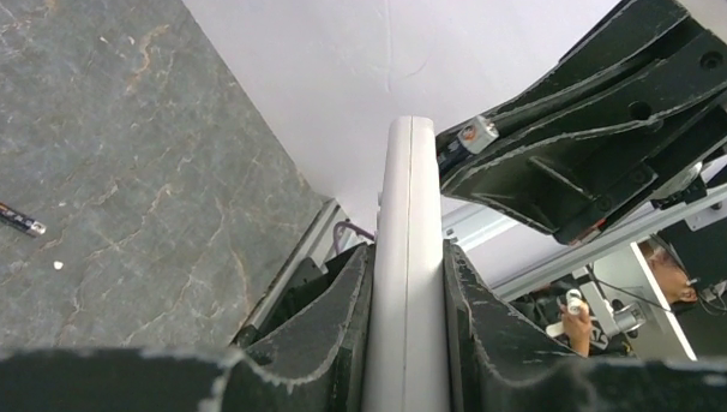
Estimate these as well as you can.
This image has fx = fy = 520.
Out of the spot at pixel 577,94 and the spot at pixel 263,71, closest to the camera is the spot at pixel 577,94.
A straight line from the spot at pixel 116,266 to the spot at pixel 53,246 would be 2.1 in long.
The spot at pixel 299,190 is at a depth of 32.1 in.
